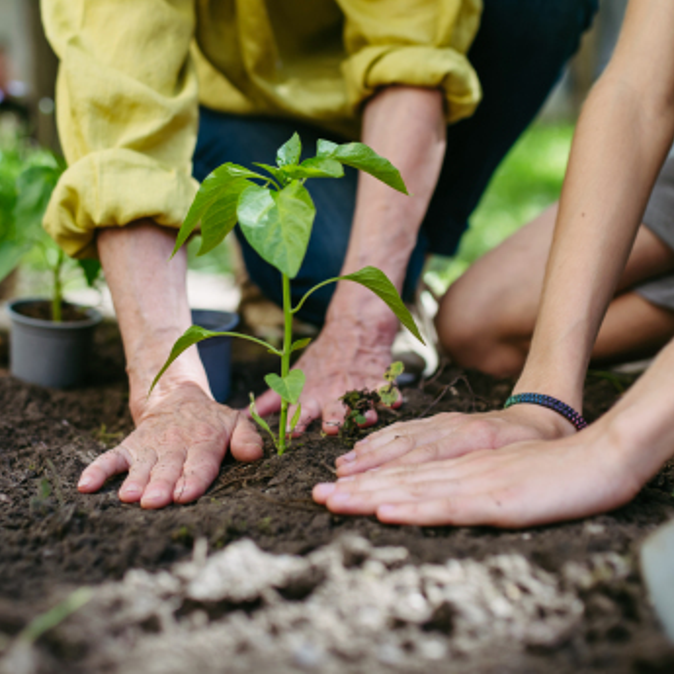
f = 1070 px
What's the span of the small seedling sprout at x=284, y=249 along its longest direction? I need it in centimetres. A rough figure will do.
~23 centimetres.
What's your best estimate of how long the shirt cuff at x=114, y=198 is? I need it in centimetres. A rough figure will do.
~13 centimetres.
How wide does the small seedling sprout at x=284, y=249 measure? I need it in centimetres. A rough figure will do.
~16 centimetres.
